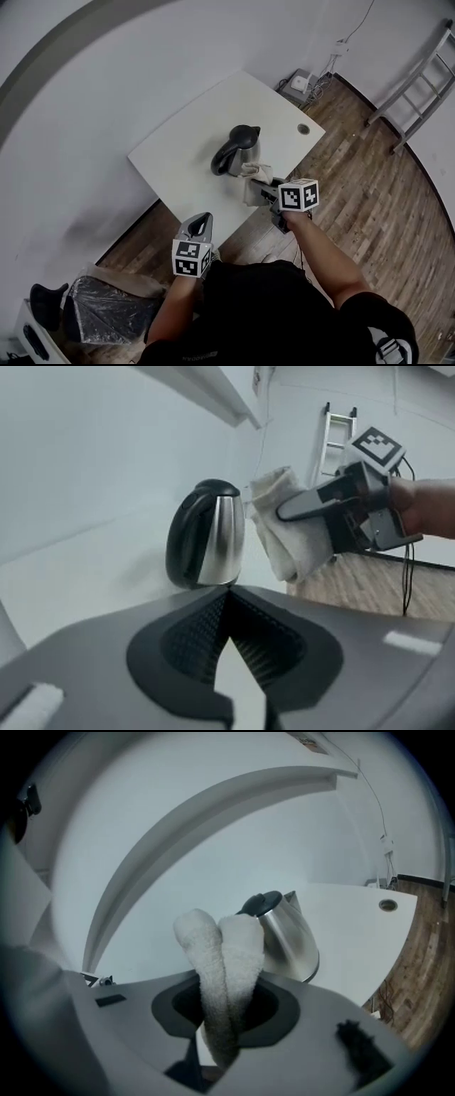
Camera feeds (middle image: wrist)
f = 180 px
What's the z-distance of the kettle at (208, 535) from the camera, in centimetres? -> 32.0 centimetres
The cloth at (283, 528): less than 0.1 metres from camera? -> No
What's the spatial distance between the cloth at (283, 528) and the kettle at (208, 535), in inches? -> 5.8 inches
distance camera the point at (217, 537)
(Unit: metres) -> 0.324 metres
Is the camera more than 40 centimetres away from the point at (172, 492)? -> Yes
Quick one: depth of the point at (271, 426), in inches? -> 70.7 inches
